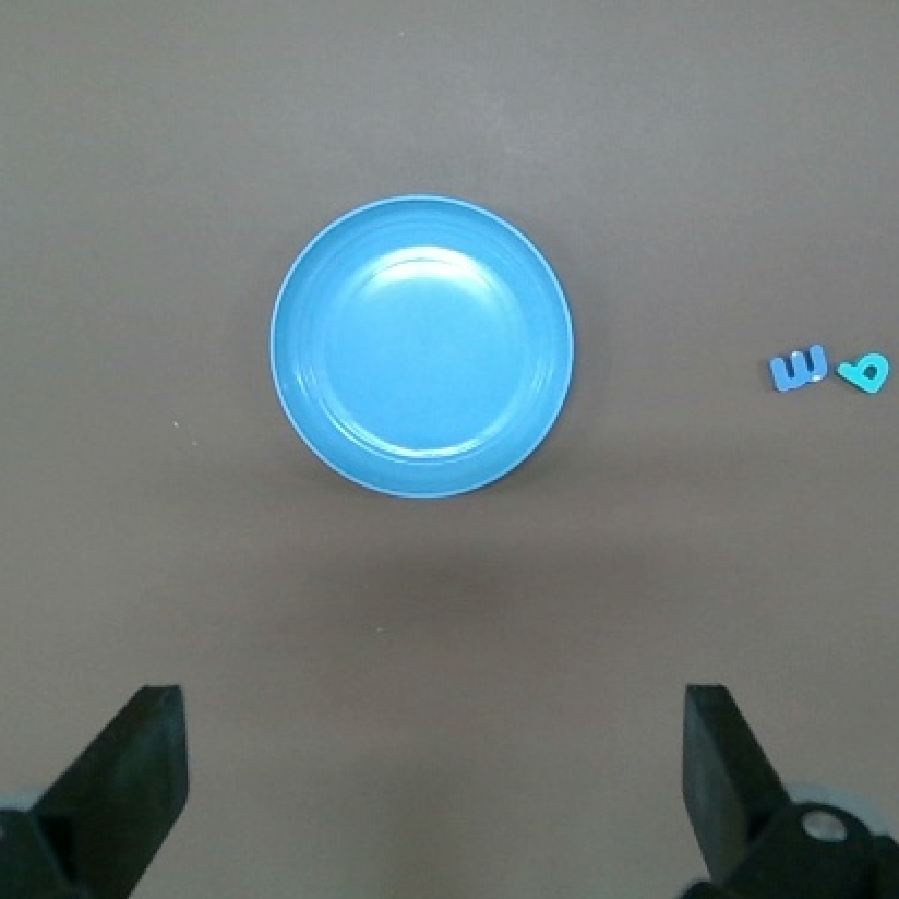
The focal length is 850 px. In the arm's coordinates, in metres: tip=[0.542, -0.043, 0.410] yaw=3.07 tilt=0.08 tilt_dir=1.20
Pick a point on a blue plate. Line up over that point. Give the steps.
Blue plate: at (420, 321)
Going straight down, the gripper lands at: (489, 380)
Error right in the picture: about -0.046 m
Error up in the picture: about 0.040 m
Picture right, in the arm's axes = (cos(yaw), sin(yaw)) = (cos(3.07), sin(3.07)) = (-0.997, 0.072)
Picture up, in the arm's axes = (-sin(yaw), cos(yaw)) = (-0.072, -0.997)
Move = error right * picture right + error up * picture up = -0.046 * (-0.997, 0.072) + 0.040 * (-0.072, -0.997) = (0.043, -0.043) m
Goal = tip + move = (0.542, -0.043) + (0.043, -0.043) = (0.585, -0.086) m
Length of the move = sqrt(0.043^2 + (-0.043)^2) = 0.061 m
Lined up before moving (within 0.02 m)? 0.061 >= 0.02, so no
